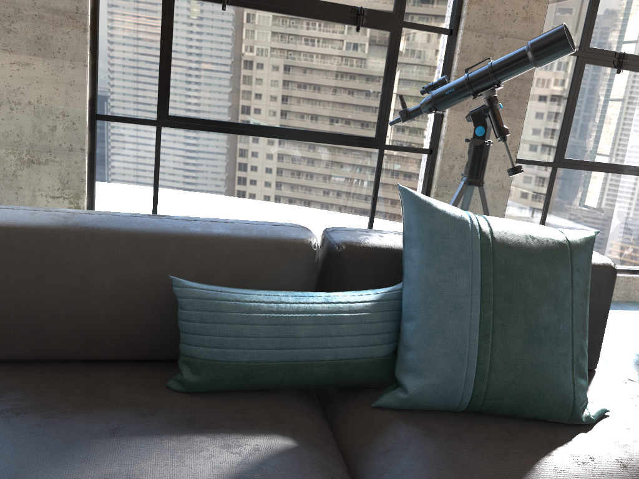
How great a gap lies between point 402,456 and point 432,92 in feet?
5.80

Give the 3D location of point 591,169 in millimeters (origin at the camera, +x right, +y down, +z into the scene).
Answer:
(1631, -420, 3314)

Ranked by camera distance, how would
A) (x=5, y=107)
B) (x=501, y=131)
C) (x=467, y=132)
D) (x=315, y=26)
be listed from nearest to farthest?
(x=501, y=131), (x=5, y=107), (x=315, y=26), (x=467, y=132)

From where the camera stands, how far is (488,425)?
3.80 feet

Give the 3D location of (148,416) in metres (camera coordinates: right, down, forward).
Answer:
(-0.33, 0.34, 1.06)

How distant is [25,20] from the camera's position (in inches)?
93.2

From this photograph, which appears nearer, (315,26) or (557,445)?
(557,445)

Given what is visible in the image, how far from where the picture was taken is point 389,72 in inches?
113

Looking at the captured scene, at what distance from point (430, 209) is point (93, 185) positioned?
6.30ft

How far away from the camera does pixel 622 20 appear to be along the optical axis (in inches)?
122

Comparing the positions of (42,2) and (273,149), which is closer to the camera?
(42,2)

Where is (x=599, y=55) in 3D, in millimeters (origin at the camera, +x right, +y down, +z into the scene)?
(1580, -1041, 3124)

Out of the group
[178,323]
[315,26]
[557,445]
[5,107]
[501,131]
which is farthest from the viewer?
[315,26]

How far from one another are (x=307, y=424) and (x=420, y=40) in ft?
7.54

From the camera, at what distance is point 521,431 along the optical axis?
3.78 ft

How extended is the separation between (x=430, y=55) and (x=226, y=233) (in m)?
2.02

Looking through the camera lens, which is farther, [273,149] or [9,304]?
[273,149]

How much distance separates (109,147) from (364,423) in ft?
6.63

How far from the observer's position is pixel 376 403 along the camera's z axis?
120 cm

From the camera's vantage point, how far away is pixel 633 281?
11.6 feet

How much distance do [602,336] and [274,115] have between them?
1843 mm

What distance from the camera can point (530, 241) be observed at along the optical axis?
1.28m

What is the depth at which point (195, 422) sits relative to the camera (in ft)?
3.47
